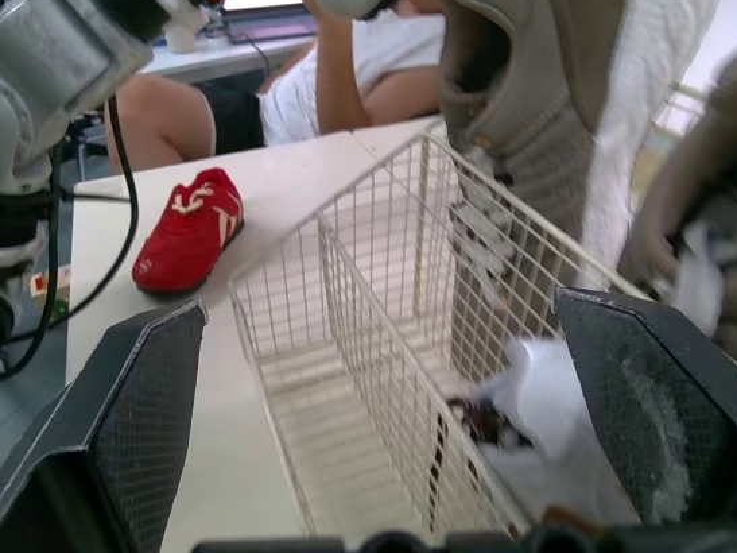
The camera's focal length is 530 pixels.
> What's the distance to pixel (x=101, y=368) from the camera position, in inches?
2.6
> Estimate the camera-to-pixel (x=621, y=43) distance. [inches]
8.8
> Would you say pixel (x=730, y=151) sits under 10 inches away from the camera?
yes
